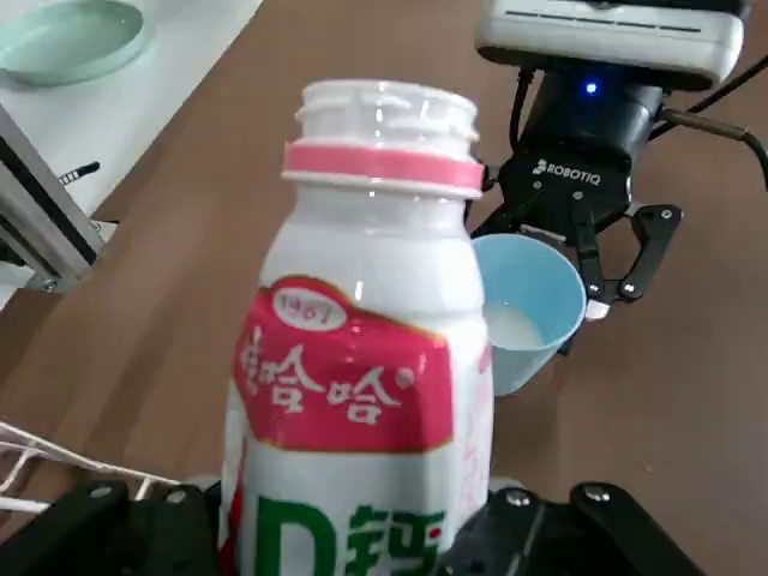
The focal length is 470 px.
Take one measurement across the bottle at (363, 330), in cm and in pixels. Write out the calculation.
True span: about 4.6 cm
Edge pixels: (244, 323), (488, 339)
Apparent span = sqrt((488 - 244)^2 + (339 - 323)^2) = 245 px
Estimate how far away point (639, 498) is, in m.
0.263
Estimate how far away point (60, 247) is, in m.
0.332
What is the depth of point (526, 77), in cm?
28.7
